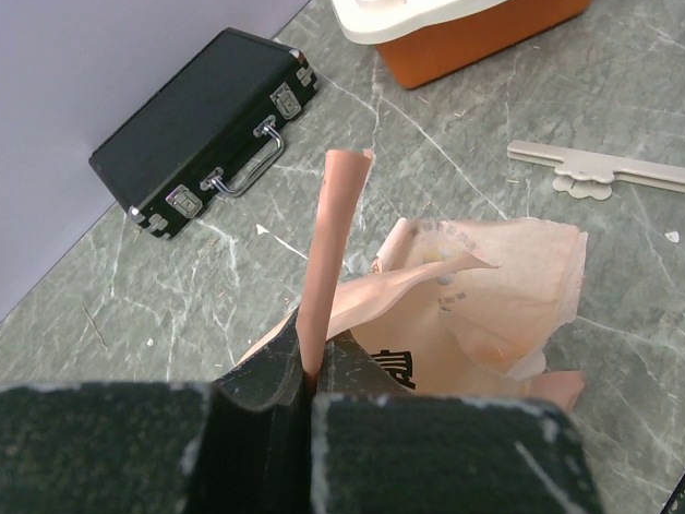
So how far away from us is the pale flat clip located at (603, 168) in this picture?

35.8 centimeters

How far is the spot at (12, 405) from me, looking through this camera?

3.3 centimeters

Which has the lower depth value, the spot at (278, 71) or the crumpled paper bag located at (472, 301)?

The crumpled paper bag located at (472, 301)

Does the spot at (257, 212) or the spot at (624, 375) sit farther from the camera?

The spot at (257, 212)

